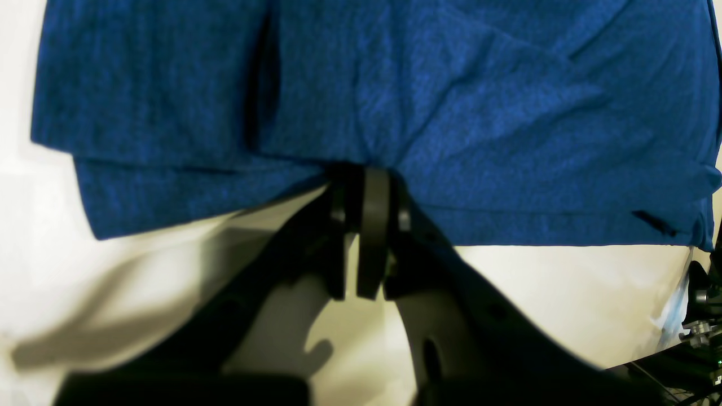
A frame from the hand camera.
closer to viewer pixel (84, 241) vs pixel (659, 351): pixel (84, 241)
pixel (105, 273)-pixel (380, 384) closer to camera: pixel (105, 273)
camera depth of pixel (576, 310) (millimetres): 244
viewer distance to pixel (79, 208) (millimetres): 83
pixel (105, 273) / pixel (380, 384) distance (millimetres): 125
